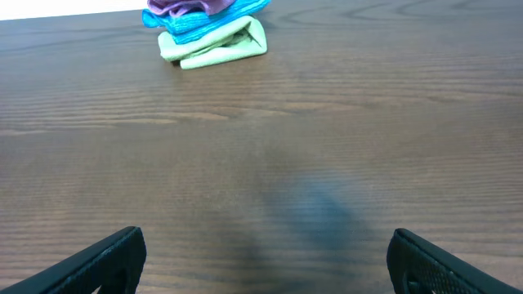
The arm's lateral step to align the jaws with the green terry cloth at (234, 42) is 42 mm left.
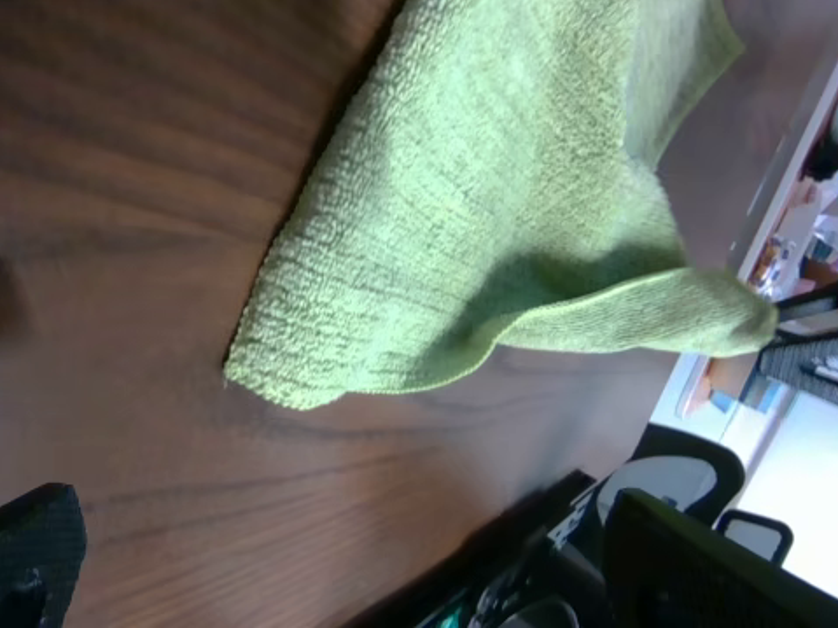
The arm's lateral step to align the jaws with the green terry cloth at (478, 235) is 57 mm right.
